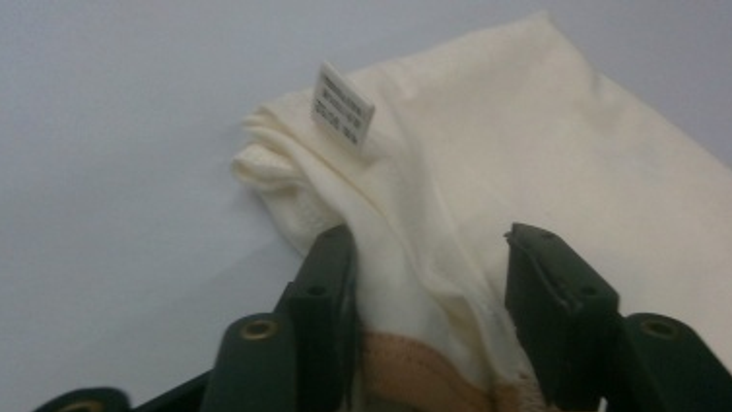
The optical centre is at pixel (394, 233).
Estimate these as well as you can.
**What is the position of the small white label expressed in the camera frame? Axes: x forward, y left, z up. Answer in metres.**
[0.090, 0.011, 0.026]

